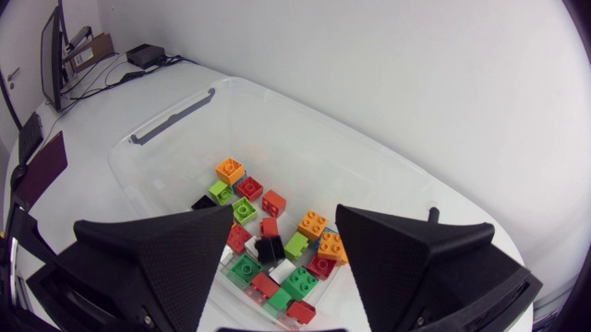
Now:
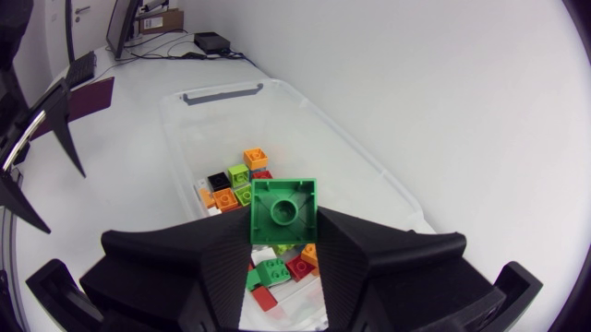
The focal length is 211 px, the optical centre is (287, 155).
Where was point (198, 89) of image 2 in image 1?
[145, 124]
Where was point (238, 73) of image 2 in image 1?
[182, 79]
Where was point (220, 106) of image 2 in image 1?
[176, 130]
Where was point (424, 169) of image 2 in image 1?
[405, 119]
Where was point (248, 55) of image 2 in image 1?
[187, 55]
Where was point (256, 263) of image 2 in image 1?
[279, 281]
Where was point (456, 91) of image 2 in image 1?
[420, 35]
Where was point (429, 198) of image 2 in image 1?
[418, 146]
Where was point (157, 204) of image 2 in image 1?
hidden
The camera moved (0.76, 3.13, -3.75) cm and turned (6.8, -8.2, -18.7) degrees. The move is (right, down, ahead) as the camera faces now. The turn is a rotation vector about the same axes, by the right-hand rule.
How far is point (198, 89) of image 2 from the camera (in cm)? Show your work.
In image 1: (145, 124)
Lens distortion: too large to triangulate
Depth ~ 24.2 cm
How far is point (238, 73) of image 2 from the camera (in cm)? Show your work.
In image 1: (182, 79)
Lens distortion: too large to triangulate
Depth ~ 72.0 cm
